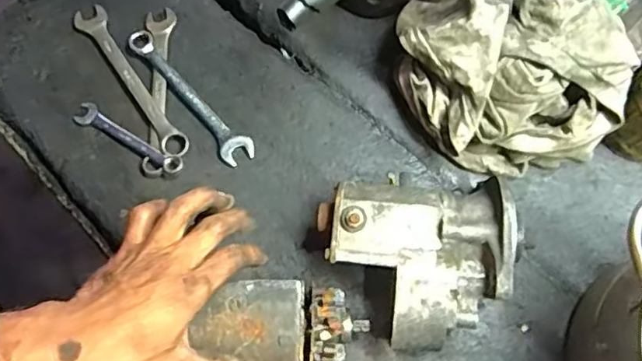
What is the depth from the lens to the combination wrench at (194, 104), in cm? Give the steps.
Edges: (131, 33), (251, 158)
True size across the view ≈ 19.1 cm
Size in the image = √((251 - 131)² + (158 - 33)²) = 173 px
Focal length ≈ 570 px
Depth = focal length × true size / size in the image = 570 × 19.1 / 173 = 62.9 cm
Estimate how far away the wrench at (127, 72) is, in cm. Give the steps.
Edges: (79, 10), (175, 155)
True size across the view ≈ 19.5 cm
Size in the image = √((175 - 79)² + (155 - 10)²) = 174 px
Depth = focal length × true size / size in the image = 570 × 19.5 / 174 = 63.9 cm
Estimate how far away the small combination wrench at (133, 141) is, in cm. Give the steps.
Edges: (79, 107), (180, 170)
True size across the view ≈ 12.8 cm
Size in the image = √((180 - 79)² + (170 - 107)²) = 119 px
Depth = focal length × true size / size in the image = 570 × 12.8 / 119 = 61.3 cm
